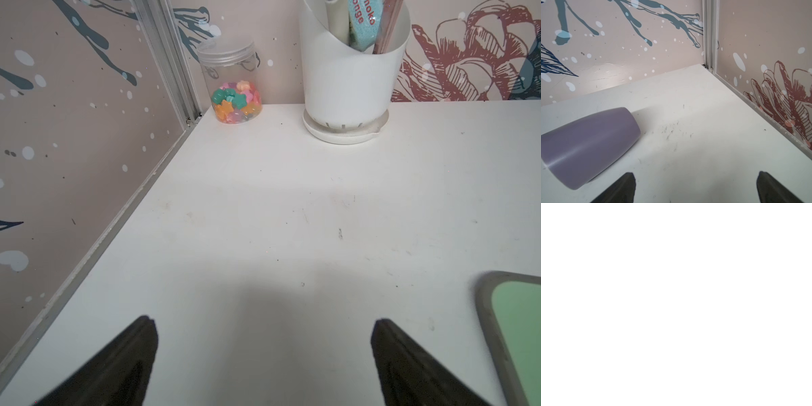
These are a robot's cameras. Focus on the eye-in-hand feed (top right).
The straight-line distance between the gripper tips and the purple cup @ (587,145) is 0.164 metres.
